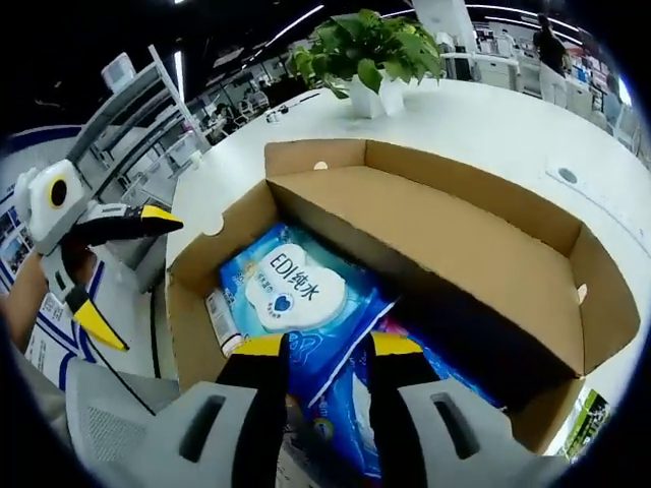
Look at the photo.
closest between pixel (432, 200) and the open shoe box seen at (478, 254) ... The open shoe box seen at (478, 254)
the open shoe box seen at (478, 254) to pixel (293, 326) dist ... 5 inches
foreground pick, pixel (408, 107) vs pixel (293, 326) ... Pixel (293, 326)
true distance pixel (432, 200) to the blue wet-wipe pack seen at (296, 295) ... 6 inches
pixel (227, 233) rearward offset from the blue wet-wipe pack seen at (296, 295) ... 2 inches
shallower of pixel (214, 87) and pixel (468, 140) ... Pixel (468, 140)
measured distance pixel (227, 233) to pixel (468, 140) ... 16 inches
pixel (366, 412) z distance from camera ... 3 inches
